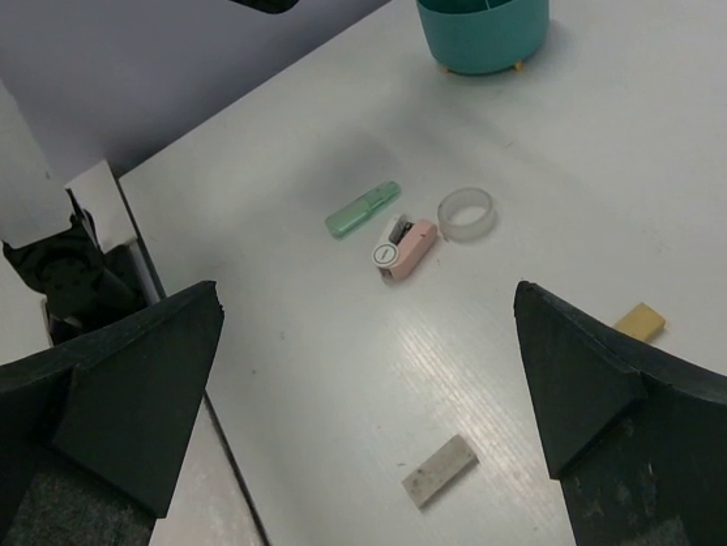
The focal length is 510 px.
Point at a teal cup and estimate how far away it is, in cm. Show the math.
Position in the image: (483, 13)
Opposite edges: (420, 10), (548, 5)
Size in the image = sqrt((548 - 420)^2 + (10 - 5)^2) = 128 px
Real size: about 13.9 cm
Distance from the camera = focal length * real size / size in the image = 510 * 13.9 / 128 = 55.4 cm
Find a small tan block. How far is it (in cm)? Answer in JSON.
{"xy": [642, 323], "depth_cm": 37.7}
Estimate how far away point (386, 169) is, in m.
0.568
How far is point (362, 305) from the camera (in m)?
0.471
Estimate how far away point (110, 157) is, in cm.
73.8
